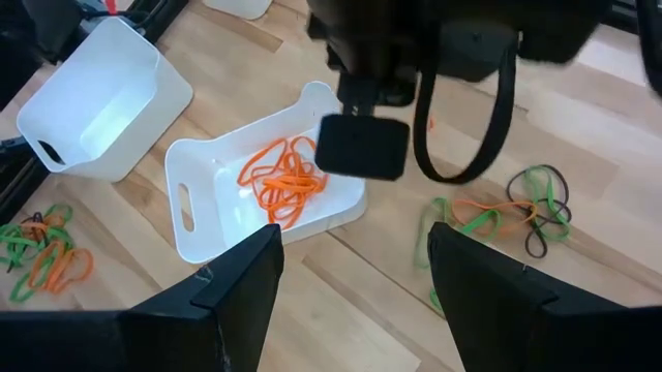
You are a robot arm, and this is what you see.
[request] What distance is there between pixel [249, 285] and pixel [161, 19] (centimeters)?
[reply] 59.3
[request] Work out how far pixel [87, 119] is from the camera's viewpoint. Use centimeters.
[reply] 50.6
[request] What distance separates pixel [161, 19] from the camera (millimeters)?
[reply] 530
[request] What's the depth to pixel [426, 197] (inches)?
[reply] 14.2
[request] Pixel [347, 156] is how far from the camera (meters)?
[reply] 0.225
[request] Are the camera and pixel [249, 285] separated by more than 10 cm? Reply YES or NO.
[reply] NO
